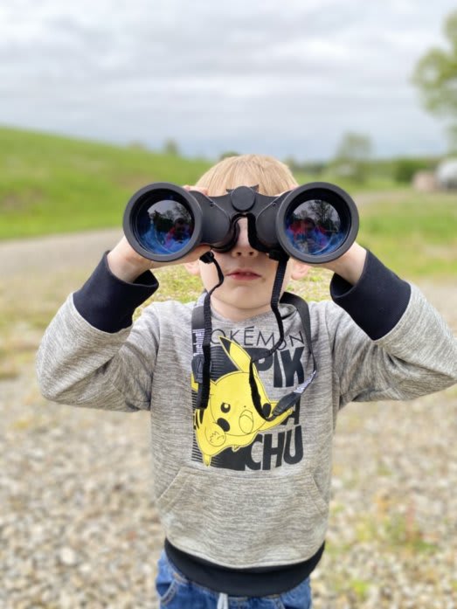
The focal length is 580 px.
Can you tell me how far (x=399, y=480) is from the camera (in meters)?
3.78

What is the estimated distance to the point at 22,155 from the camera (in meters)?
30.1

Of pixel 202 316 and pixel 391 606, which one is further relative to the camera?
pixel 391 606

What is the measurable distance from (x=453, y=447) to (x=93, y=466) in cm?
256

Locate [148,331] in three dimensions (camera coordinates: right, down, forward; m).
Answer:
(-0.21, 0.07, 1.51)

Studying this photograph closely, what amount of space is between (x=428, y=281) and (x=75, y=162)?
81.3 feet

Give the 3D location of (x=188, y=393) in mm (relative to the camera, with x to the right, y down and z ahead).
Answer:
(-104, 231, 1511)

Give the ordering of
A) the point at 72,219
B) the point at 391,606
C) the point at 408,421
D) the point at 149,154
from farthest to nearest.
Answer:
the point at 149,154 → the point at 72,219 → the point at 408,421 → the point at 391,606

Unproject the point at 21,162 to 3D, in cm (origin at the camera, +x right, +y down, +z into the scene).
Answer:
(-1016, -694, 2862)

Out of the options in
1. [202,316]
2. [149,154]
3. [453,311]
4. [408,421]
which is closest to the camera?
[202,316]

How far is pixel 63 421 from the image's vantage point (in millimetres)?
4605

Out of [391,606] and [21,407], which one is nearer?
[391,606]

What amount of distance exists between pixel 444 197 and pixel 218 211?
31.7 metres

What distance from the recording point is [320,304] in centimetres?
160

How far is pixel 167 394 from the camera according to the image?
1516mm

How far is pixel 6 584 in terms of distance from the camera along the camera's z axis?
2.90 metres

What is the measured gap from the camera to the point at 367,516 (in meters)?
3.41

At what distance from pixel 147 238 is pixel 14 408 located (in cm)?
411

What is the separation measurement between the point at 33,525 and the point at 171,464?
7.26 ft

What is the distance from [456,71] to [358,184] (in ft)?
76.4

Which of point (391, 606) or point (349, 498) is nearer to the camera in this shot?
point (391, 606)

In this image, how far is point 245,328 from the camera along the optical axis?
1507 mm

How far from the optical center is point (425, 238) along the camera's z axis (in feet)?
48.6
